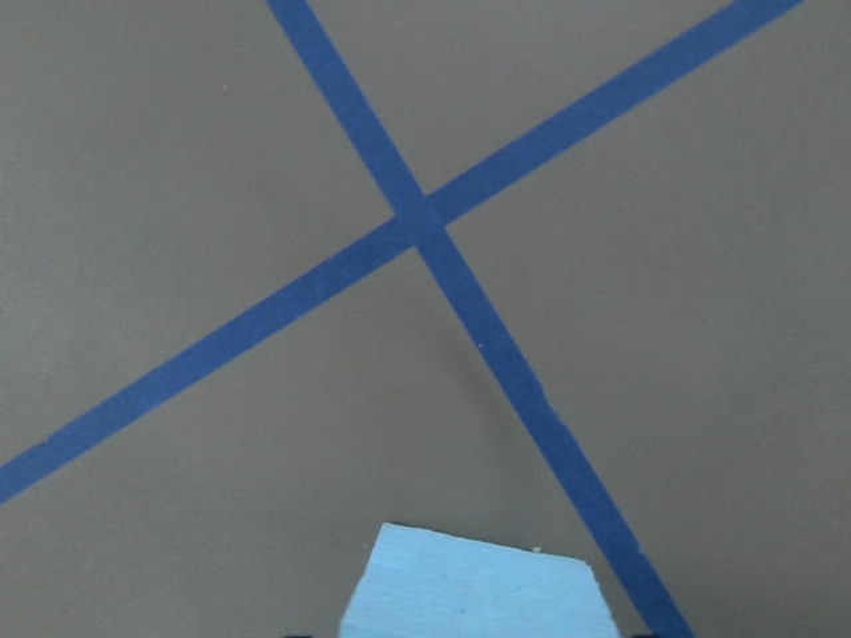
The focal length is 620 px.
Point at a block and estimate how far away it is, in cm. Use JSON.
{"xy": [430, 584], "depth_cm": 14.8}
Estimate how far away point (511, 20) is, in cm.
17.3
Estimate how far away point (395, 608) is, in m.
0.14
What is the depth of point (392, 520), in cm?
18.0
